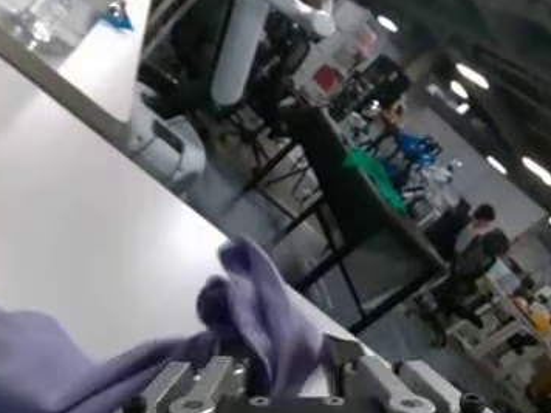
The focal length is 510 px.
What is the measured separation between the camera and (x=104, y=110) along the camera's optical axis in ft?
1.856

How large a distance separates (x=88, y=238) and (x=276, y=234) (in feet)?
8.864

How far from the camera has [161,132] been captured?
7.193 feet

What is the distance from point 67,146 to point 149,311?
17.8 cm

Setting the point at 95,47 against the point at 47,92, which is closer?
the point at 47,92

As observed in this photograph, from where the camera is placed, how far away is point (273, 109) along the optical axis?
3.401m

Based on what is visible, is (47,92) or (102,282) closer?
(102,282)

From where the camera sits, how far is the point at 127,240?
0.427m

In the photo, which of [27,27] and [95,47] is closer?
[27,27]

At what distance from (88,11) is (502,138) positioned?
223.65 inches

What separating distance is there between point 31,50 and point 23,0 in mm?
120

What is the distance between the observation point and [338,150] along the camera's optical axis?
8.291 feet

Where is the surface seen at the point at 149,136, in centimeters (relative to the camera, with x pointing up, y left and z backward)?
(28.5, 52.1, -208.7)

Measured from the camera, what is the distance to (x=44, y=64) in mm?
531

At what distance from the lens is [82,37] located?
0.585 meters

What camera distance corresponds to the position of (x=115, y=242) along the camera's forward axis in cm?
41.1

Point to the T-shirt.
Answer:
(256,299)

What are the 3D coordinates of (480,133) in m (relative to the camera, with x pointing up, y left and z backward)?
(0.788, -2.230, -5.621)
